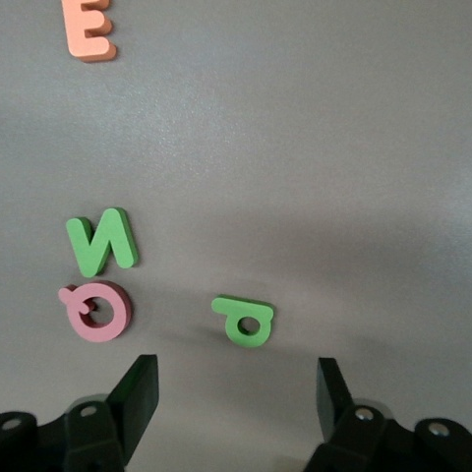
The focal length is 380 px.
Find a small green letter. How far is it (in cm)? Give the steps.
Pixel: (112, 236)
Endpoints: (73, 250), (131, 235)
Size in the image = sqrt((131 - 73)^2 + (250 - 235)^2) = 60 px
Physical size: about 3.2 cm
Depth = focal length * physical size / size in the image = 380 * 3.2 / 60 = 20.3 cm
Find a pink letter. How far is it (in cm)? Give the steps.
Pixel: (77, 299)
Endpoints: (70, 321), (127, 295)
Size in the image = sqrt((127 - 70)^2 + (321 - 295)^2) = 63 px
Physical size: about 3.4 cm
Depth = focal length * physical size / size in the image = 380 * 3.4 / 63 = 20.5 cm
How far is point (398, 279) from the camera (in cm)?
20.0
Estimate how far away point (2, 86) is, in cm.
19.2
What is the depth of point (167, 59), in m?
0.187
